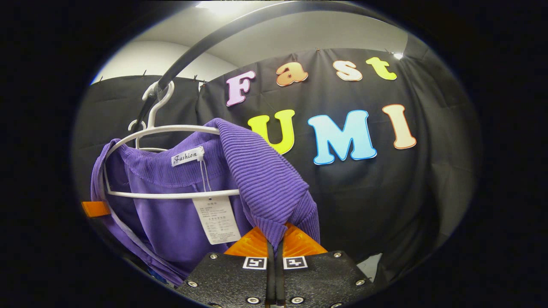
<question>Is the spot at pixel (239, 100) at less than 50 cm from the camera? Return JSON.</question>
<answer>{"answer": false}</answer>
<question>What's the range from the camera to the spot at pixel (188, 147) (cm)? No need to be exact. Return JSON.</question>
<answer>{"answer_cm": 16}</answer>
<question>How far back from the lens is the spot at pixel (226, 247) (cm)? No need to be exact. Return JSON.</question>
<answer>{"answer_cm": 16}</answer>
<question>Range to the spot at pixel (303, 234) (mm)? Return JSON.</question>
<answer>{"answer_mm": 102}</answer>
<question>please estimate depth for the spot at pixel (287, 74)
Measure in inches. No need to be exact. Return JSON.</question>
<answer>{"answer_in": 34}</answer>
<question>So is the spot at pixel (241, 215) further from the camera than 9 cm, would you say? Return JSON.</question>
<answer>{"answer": true}</answer>
